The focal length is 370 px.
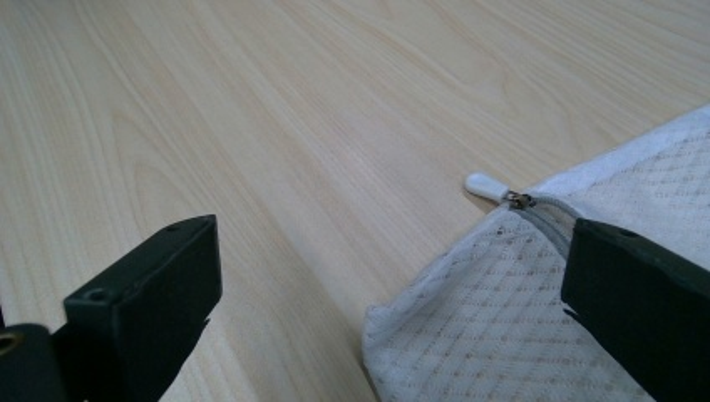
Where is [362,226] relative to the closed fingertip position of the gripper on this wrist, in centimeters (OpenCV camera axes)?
(-0.5, 0.4, 4.2)

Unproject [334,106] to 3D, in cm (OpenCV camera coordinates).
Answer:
(-1.1, -5.0, 19.1)

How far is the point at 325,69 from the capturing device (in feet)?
0.676

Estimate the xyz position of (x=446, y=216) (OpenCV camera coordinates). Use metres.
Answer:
(0.039, 0.007, 0.155)

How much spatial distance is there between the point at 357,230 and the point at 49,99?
7.57 inches

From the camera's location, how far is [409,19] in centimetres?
22.7

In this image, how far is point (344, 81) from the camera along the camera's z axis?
0.200 meters

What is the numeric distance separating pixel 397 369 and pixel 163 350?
82 mm

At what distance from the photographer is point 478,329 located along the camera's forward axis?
0.421ft

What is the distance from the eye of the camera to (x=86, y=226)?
160 mm

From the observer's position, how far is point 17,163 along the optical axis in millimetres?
180

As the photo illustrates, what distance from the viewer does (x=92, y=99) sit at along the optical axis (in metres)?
0.201

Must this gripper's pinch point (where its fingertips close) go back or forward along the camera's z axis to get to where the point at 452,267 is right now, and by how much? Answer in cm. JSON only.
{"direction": "forward", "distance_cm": 1.9}

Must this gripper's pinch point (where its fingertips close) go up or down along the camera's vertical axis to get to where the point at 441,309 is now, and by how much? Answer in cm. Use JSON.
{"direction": "down", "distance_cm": 3.3}

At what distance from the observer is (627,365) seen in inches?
2.81

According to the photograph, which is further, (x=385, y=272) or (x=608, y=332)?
(x=385, y=272)

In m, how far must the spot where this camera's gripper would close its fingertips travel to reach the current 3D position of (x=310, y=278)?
0.047

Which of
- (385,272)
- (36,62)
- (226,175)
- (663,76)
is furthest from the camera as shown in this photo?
(36,62)

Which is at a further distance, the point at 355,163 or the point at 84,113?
the point at 84,113

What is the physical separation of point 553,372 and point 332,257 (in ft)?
0.284

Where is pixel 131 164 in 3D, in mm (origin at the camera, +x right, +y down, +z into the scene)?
(-109, -17, 176)

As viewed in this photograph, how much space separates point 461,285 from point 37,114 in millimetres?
235

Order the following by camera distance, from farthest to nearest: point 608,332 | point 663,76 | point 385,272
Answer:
point 663,76 > point 385,272 > point 608,332

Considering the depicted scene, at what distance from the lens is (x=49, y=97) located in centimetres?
20.3

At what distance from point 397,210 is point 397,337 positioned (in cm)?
5.3

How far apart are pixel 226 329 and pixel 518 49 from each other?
0.209 metres

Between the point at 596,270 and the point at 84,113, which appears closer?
the point at 596,270
